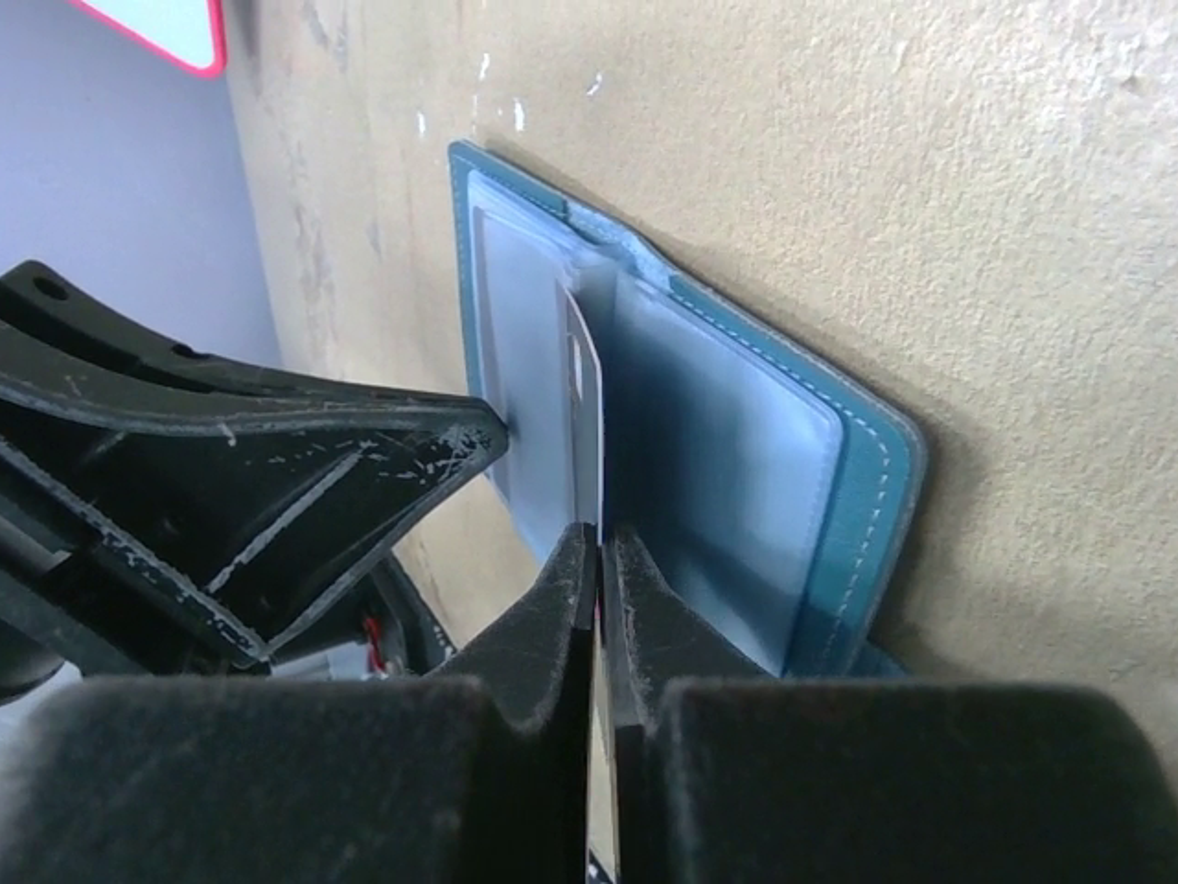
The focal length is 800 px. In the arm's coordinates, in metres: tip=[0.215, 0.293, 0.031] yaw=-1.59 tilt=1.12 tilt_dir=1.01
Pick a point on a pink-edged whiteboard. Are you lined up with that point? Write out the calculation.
Pink-edged whiteboard: pixel (196, 45)
Where the gripper would land if lowered vertically: (675, 515)
Offset right in the picture ~ -0.418 m
Offset up in the picture ~ 0.105 m
Picture right, in the arm's axes = (cos(yaw), sin(yaw)) = (cos(-1.59), sin(-1.59)) = (-0.019, -1.000)
Picture up, in the arm's axes = (-sin(yaw), cos(yaw)) = (1.000, -0.019)
Move = offset right * picture right + offset up * picture up = -0.418 * (-0.019, -1.000) + 0.105 * (1.000, -0.019) = (0.113, 0.416) m
New position = tip + move = (0.215, 0.293) + (0.113, 0.416) = (0.328, 0.709) m
Length of the move = sqrt(0.113**2 + 0.416**2) = 0.431 m
Lined up (within 0.02 m)? 0.431 >= 0.02, so no
